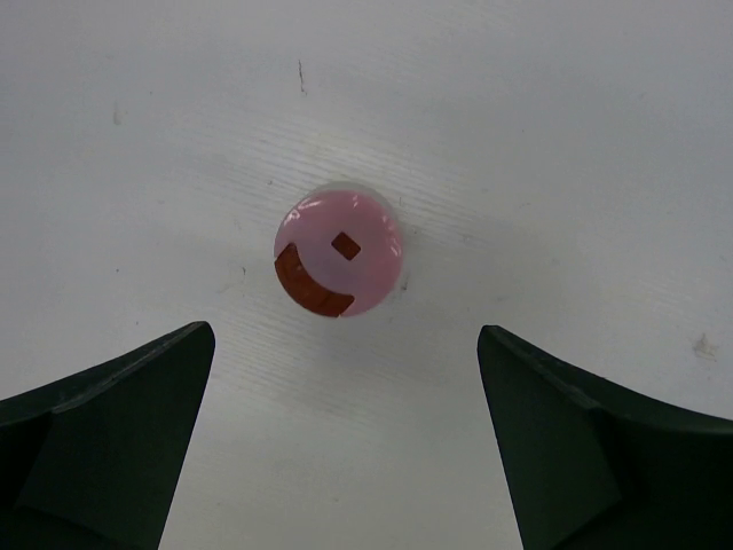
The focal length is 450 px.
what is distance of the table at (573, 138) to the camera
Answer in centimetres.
26.2 centimetres
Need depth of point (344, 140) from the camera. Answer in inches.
10.2 inches
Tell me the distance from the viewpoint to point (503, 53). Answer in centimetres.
25.5 centimetres
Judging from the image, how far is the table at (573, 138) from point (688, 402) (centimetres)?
18.4 centimetres
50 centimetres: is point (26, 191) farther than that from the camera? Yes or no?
no
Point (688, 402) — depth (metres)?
0.282 metres
